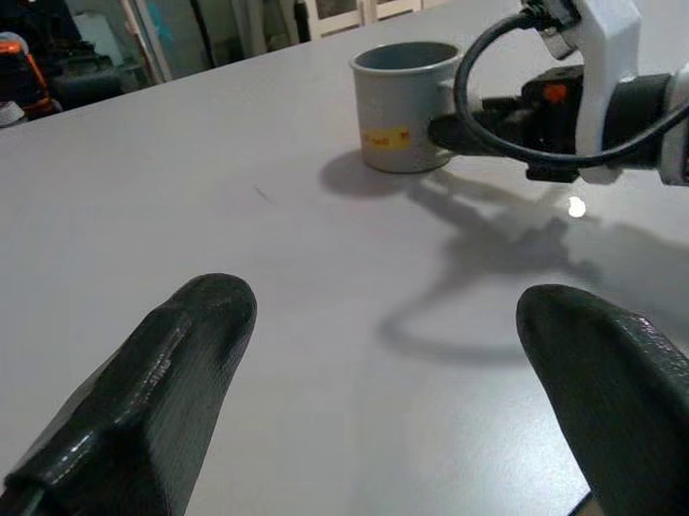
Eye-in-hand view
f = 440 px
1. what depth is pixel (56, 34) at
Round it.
It's roughly 89 cm from the lens.
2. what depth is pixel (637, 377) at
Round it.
It's roughly 6 cm from the lens.
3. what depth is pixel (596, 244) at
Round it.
It's roughly 25 cm from the lens.
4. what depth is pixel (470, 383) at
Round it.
It's roughly 19 cm from the lens.
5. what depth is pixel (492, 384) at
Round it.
It's roughly 19 cm from the lens.
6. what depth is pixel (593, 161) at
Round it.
It's roughly 19 cm from the lens.
